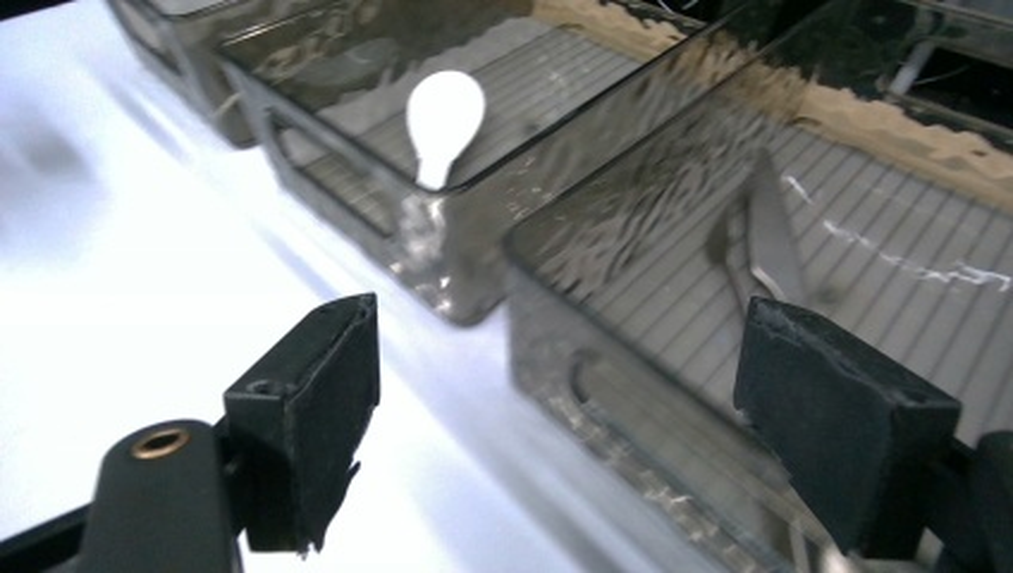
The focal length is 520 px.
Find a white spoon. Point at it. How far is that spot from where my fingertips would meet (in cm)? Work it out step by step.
Where the fingertips would meet: at (546, 316), depth ~ 11.2 cm
White spoon: at (447, 99), depth ~ 29.6 cm
Forward = object depth - fingertip depth = 29.6 - 11.2 = 18.4 cm
Right of the fingertips ~ -4.2 cm
Down from the fingertips ~ -11.3 cm
Straight-line distance = sqrt(forward**2 + right**2 + down**2) = sqrt(18.4**2 + (-4.2)**2 + (-11.3)**2) = 22.0 cm
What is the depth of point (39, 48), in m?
0.389
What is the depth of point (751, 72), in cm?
22.1
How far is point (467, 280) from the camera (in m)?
0.201
